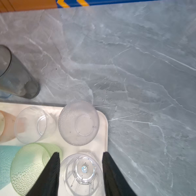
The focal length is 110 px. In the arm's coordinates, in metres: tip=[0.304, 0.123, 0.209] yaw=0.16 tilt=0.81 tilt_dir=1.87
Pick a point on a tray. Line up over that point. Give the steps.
Tray: pixel (104, 122)
Where the gripper would land: (92, 142)
Offset right in the image ≈ 0.032 m
Offset up in the image ≈ 0.046 m
Image right, in the arm's axes = (cos(yaw), sin(yaw)) = (cos(0.16), sin(0.16)) = (0.987, 0.159)
Image up, in the arm's axes = (-sin(yaw), cos(yaw)) = (-0.159, 0.987)
Move = offset right * image right + offset up * image up = 0.032 * (0.987, 0.159) + 0.046 * (-0.159, 0.987) = (0.024, 0.050) m
Target = tip + move = (0.304, 0.123) + (0.024, 0.050) = (0.328, 0.173) m
Distance to move = sqrt(0.024^2 + 0.050^2) = 0.055 m
Lined up to begin with (within 0.02 m)? 0.055 >= 0.02, so no
